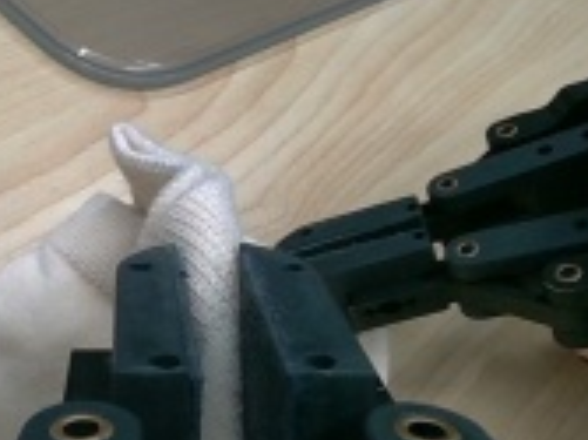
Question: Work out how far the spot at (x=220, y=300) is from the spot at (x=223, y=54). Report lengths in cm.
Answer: 21.5cm.

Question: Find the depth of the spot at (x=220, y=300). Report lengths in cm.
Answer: 9.8cm.

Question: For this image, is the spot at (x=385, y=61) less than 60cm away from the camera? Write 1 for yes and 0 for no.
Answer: 1

